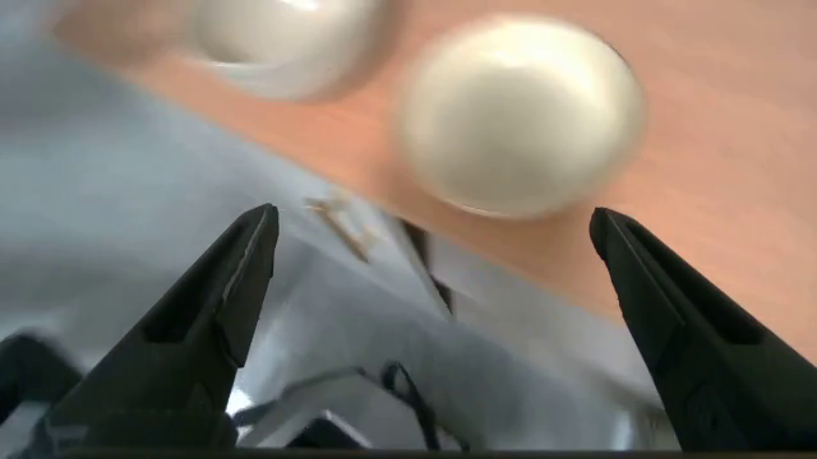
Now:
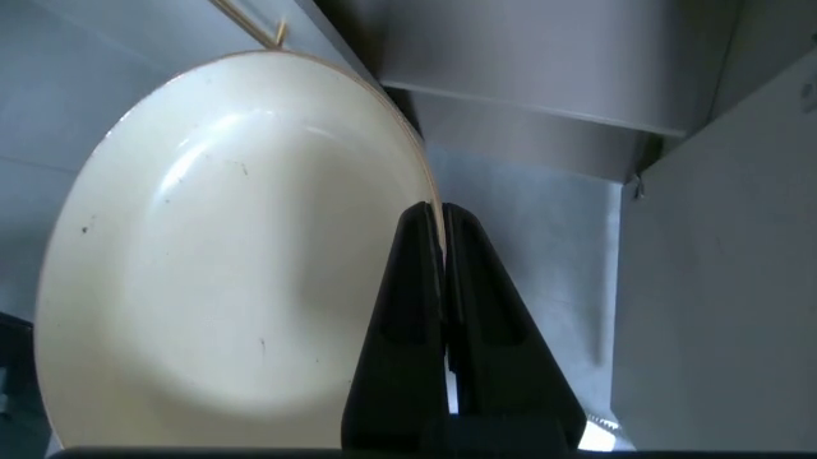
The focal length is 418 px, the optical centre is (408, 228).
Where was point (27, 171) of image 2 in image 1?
[128, 238]
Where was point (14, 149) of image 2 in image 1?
[129, 219]
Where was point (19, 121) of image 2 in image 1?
[144, 199]
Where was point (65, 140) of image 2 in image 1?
[169, 220]
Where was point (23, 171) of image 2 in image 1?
[126, 238]
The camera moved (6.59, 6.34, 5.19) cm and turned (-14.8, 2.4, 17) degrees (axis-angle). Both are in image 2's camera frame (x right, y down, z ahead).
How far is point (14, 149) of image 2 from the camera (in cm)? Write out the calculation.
In image 1: (129, 219)
Lens distortion: small
With the camera's turn undone = (129, 219) rotated by (14.8, -2.4, -17) degrees = (93, 198)
Shift in x = 93 - 14 = 79 px
Pixels from centre = 93 - 408 = -315 px
Depth = (focal length * move right - pixels from centre * move ahead) / shift = (418 * 6.59 - (-315) * 5.19) / 79 = (2754.62 - (-1634.85)) / 79 = 4389.47 / 79 = 55.6 cm
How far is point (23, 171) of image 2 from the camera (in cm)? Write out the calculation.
In image 1: (126, 238)
Lens distortion: small
With the camera's turn undone = (126, 238) rotated by (14.8, -2.4, -17) degrees = (99, 217)
Shift in x = 99 - 23 = 76 px
Pixels from centre = 99 - 408 = -309 px
Depth = (focal length * move right - pixels from centre * move ahead) / shift = (418 * 6.59 - (-309) * 5.19) / 76 = (2754.62 - (-1603.71)) / 76 = 4358.33 / 76 = 57.3 cm
